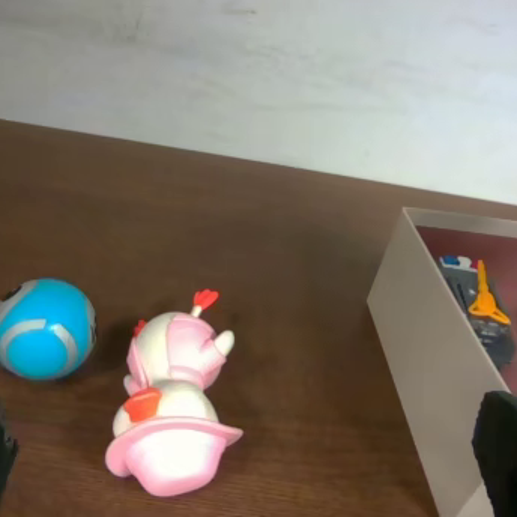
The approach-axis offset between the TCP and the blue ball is 14.7cm.
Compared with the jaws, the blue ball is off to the left.
